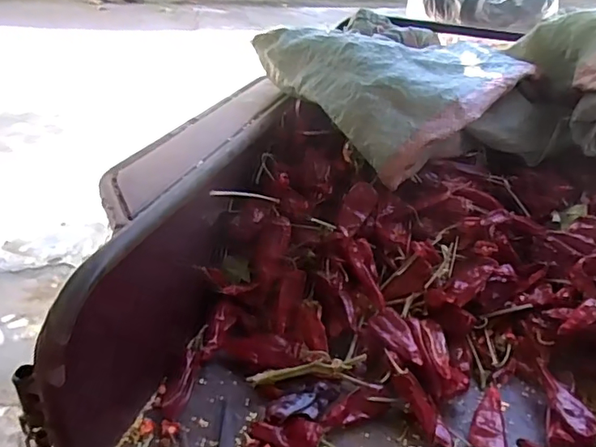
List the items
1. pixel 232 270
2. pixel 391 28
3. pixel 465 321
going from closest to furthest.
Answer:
pixel 465 321
pixel 232 270
pixel 391 28

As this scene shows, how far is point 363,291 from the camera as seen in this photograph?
65.3 cm

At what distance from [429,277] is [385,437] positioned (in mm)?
196

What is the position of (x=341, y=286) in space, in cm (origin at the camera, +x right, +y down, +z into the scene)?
(5.4, 7.7, 63.6)

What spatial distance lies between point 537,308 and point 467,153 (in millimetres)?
259

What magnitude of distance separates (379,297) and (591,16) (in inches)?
19.87

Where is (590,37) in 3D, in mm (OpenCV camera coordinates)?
(422, -268, 721)

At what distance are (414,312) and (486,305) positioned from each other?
0.09 meters

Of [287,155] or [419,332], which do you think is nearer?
[419,332]

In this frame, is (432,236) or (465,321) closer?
(465,321)

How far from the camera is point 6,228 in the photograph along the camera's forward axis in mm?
1575

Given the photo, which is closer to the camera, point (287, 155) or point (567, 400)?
point (567, 400)

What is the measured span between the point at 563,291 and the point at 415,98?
30.2 centimetres

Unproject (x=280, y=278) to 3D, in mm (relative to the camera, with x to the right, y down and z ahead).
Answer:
(-22, 70, 656)

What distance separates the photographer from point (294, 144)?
736 mm

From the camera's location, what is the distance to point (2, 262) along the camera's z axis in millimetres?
1468

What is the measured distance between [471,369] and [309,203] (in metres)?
0.28

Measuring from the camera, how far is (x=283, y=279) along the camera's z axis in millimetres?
656

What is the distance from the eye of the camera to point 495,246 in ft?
2.16

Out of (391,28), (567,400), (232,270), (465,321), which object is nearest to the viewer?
(567,400)

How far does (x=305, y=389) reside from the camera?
1.918 feet

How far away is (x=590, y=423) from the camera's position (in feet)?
1.72

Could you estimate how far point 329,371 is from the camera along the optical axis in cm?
56.0
